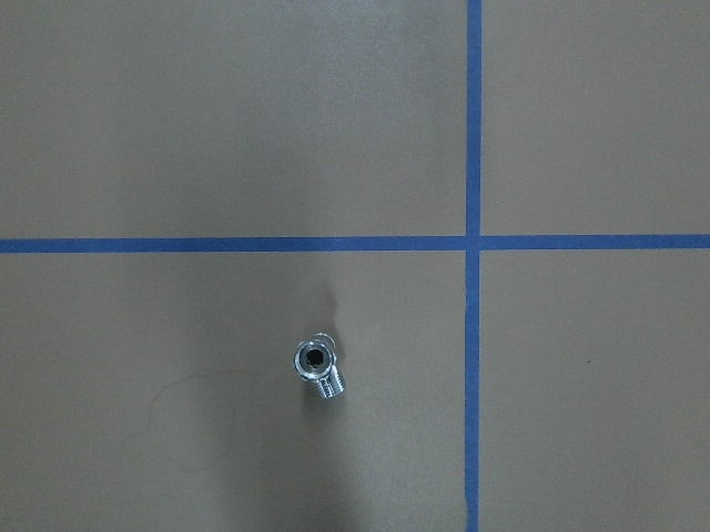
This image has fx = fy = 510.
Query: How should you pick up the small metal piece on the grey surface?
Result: Close your gripper gently around its smooth body, keeping clear of the threads so they aren't damaged.
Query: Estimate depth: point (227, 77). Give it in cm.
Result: 35.8 centimeters
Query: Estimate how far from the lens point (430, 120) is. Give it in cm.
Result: 35.7 centimeters
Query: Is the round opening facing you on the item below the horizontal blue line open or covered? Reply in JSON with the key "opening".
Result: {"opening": "open"}
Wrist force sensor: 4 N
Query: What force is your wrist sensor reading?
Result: 4 N
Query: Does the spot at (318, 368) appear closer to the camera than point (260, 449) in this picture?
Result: yes
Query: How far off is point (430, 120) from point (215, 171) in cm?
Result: 15.5 centimeters
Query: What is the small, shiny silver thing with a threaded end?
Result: It looks like a metal pipe fitting.
